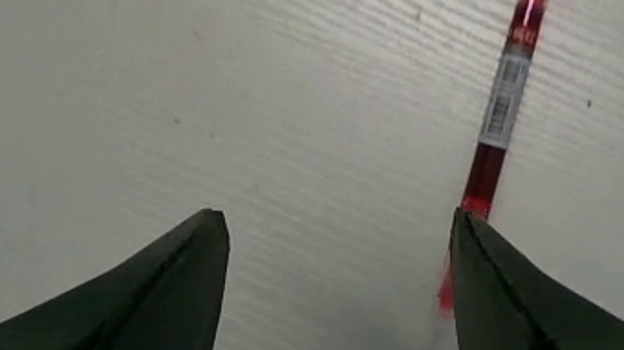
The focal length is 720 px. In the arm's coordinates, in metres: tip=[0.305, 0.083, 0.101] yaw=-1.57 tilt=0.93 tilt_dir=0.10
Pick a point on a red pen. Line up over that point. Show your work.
Red pen: pixel (496, 136)
Where the gripper would land: (385, 207)
Offset right in the picture ~ 0.036 m
Offset up in the picture ~ 0.024 m
Picture right, in the arm's axes = (cos(yaw), sin(yaw)) = (cos(-1.57), sin(-1.57)) = (0.001, -1.000)
Picture up, in the arm's axes = (-sin(yaw), cos(yaw)) = (1.000, 0.001)
Move = offset right * picture right + offset up * picture up = 0.036 * (0.001, -1.000) + 0.024 * (1.000, 0.001) = (0.024, -0.036) m
Goal = tip + move = (0.305, 0.083) + (0.024, -0.036) = (0.329, 0.047) m
Distance to move = sqrt(0.024**2 + (-0.036)**2) = 0.043 m
Lined up before the move (within 0.02 m)? 0.043 >= 0.02, so no
